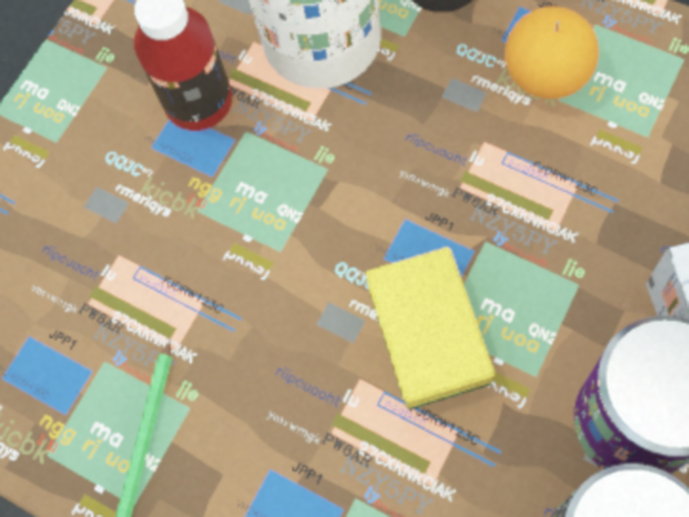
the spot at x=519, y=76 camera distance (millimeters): 707
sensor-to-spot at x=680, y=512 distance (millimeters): 536
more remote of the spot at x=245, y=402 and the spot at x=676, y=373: spot at x=245, y=402
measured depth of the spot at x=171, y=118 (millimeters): 742
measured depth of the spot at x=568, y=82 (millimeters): 697
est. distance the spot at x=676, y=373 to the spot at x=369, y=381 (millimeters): 201
